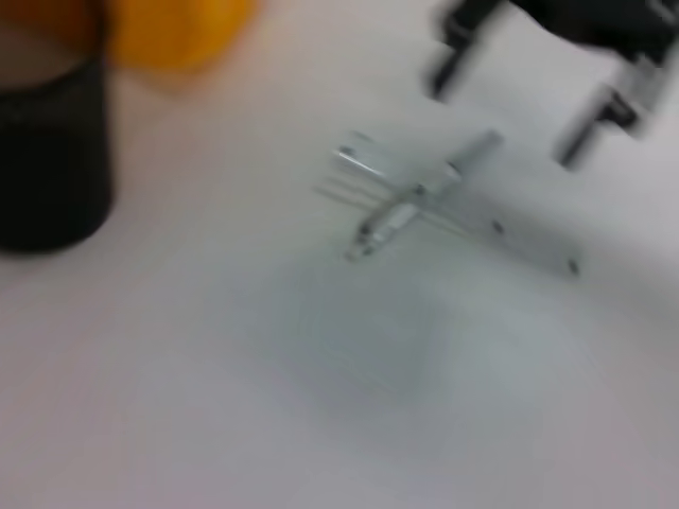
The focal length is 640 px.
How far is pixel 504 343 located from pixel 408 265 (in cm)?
6.3

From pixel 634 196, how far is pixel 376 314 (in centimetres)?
20.5

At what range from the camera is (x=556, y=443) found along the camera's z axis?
308 millimetres

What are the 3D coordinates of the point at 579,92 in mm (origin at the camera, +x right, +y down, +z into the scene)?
(177, -118, 466)

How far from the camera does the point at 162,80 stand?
0.388 metres

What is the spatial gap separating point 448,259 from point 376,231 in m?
0.043

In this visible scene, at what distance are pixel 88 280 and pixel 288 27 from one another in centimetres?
22.8

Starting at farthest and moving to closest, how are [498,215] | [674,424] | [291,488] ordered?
[498,215], [674,424], [291,488]

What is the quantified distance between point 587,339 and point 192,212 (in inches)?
8.64

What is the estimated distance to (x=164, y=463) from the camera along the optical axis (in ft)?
0.887

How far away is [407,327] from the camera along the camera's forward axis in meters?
0.327

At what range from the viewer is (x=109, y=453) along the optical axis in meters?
0.269

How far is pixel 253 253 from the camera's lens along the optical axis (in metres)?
0.334

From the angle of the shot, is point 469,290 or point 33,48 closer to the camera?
point 33,48

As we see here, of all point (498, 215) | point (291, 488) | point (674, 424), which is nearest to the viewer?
point (291, 488)

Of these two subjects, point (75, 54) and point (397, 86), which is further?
point (397, 86)

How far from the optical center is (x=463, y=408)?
308mm

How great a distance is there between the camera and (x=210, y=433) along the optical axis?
281 millimetres

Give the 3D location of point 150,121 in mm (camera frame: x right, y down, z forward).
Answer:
(-103, -77, 369)

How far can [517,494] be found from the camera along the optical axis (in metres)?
0.290

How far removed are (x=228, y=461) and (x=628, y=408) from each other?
19.9 cm

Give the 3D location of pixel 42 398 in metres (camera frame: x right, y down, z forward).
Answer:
(-0.122, 0.060, 0.275)

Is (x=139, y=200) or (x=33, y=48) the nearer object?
(x=33, y=48)
